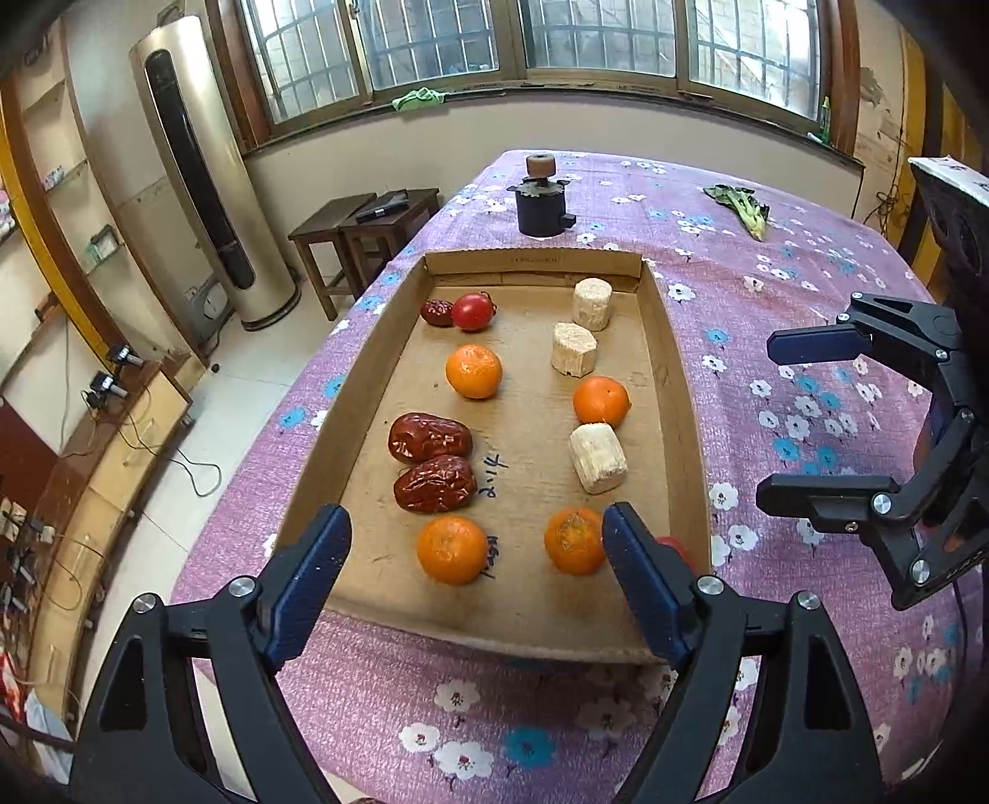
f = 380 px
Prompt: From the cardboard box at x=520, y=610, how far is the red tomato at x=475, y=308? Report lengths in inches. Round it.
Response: 8 inches

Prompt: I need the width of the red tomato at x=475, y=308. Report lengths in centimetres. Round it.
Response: 3 centimetres

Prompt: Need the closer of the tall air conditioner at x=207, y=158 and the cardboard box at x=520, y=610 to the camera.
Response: the cardboard box

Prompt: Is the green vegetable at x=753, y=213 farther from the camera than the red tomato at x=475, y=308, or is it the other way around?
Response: the green vegetable

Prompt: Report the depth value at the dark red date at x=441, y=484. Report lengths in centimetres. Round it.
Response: 19 centimetres

